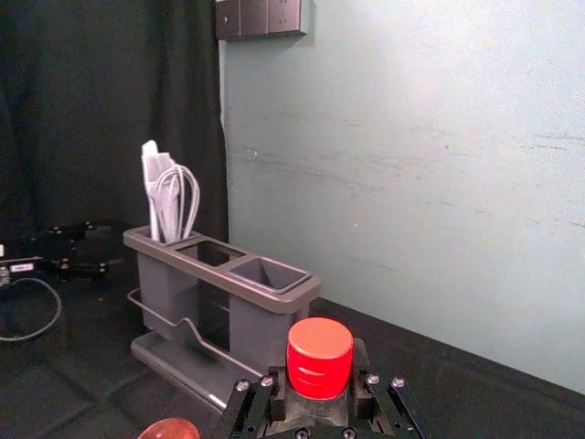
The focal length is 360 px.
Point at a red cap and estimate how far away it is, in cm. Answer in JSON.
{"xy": [320, 347], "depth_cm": 12.6}
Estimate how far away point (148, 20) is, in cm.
83.7
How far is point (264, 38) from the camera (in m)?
0.895
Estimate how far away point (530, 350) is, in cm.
72.3
